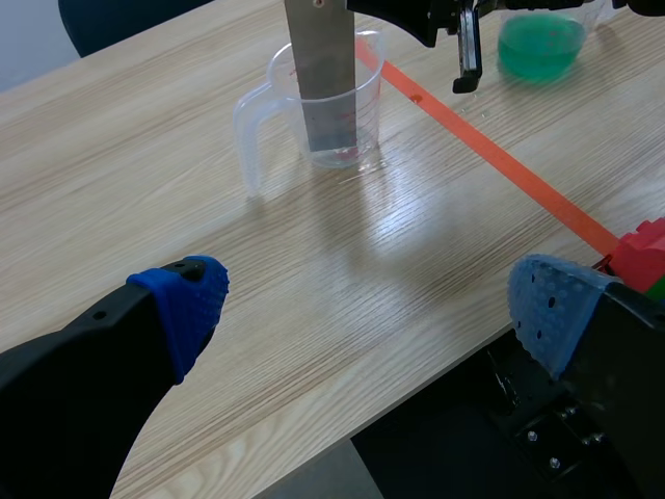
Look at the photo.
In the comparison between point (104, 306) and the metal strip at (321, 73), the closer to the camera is point (104, 306).
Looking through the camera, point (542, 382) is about 0.454 metres away.
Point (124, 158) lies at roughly 0.426 metres from the camera.
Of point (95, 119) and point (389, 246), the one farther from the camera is point (95, 119).
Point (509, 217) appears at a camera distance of 0.320 metres.
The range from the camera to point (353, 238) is 0.331 metres.
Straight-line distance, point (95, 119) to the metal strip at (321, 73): 0.328 metres.
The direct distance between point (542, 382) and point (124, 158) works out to 0.516 metres.
